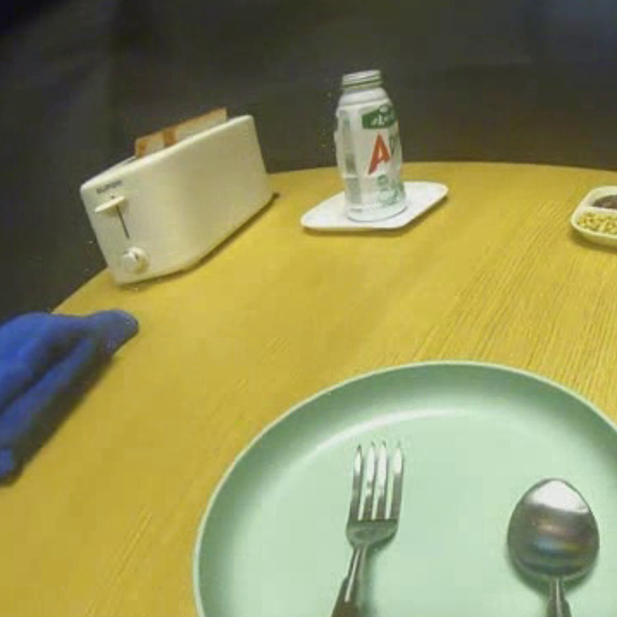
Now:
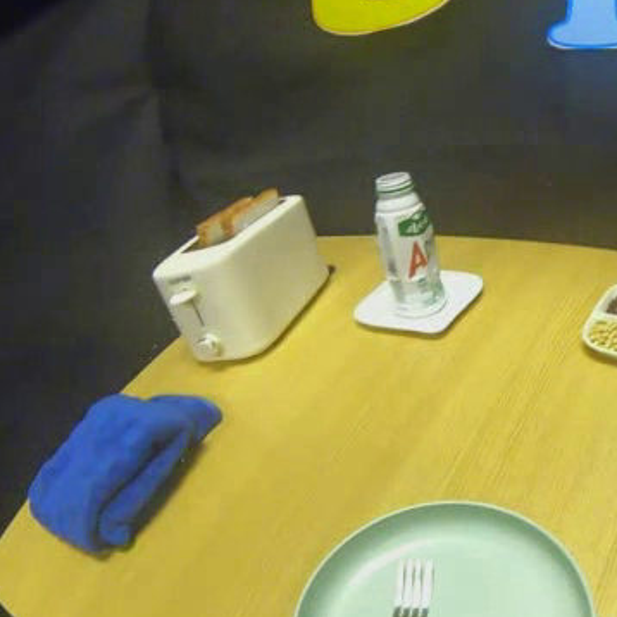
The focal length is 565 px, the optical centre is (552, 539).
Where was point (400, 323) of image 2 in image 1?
[355, 224]
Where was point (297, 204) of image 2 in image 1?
[246, 122]
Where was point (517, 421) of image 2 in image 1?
[501, 299]
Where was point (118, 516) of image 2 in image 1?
[1, 438]
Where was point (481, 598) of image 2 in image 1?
[478, 478]
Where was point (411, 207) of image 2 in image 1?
[377, 100]
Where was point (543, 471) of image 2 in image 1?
[541, 345]
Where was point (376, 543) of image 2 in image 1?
[319, 424]
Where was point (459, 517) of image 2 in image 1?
[437, 383]
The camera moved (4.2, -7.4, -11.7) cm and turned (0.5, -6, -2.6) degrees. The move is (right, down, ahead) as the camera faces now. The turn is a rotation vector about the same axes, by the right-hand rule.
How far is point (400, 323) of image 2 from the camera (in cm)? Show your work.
Match in image 1: (355, 224)
Lens distortion: too large to triangulate
Estimated depth ≈ 57.4 cm
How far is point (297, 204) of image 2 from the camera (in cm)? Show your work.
Match in image 1: (246, 122)
Lens distortion: too large to triangulate
Estimated depth ≈ 53.9 cm
